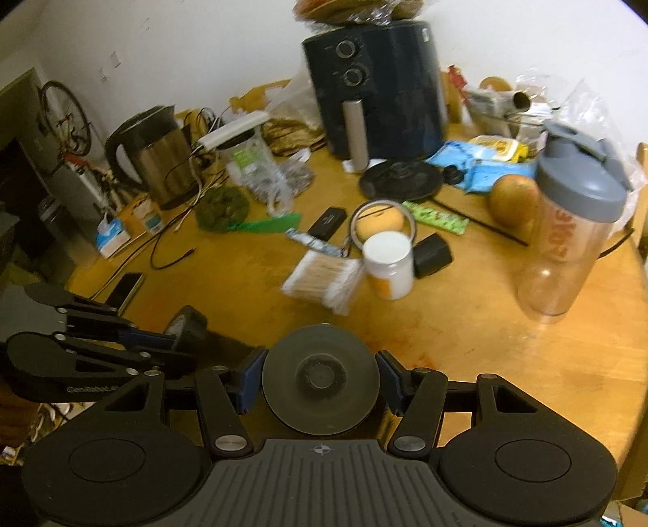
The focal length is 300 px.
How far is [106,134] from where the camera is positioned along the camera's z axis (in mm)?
1510

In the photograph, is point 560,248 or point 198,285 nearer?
point 560,248

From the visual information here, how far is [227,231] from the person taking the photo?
0.554m

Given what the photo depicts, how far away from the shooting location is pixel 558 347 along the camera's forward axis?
0.246m

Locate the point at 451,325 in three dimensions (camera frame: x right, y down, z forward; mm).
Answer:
(139, 66, 306)

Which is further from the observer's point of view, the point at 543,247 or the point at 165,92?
the point at 165,92

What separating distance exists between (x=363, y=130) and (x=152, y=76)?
4.147ft

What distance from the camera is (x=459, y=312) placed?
1.032 feet

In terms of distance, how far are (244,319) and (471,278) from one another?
0.294 metres

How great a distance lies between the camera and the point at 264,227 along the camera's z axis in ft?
1.722

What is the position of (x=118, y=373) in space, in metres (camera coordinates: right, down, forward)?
(-0.121, 0.062, 0.141)

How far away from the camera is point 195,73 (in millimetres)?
1015

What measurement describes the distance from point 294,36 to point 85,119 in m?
1.468

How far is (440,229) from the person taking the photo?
414 millimetres

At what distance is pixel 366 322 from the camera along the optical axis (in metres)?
0.339

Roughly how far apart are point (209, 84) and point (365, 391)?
1305mm

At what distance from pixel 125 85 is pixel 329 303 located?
1.709 metres

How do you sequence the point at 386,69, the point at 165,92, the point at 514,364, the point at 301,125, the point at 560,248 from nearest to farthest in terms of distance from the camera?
the point at 560,248 → the point at 514,364 → the point at 386,69 → the point at 301,125 → the point at 165,92

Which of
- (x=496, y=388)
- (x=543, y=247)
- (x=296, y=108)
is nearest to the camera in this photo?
(x=496, y=388)

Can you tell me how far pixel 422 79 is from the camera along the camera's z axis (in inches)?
18.10

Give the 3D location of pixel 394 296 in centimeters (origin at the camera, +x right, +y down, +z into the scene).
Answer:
(8.2, 3.7, 34.5)

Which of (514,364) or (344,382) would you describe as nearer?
(344,382)

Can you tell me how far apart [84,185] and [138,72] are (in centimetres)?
112.7
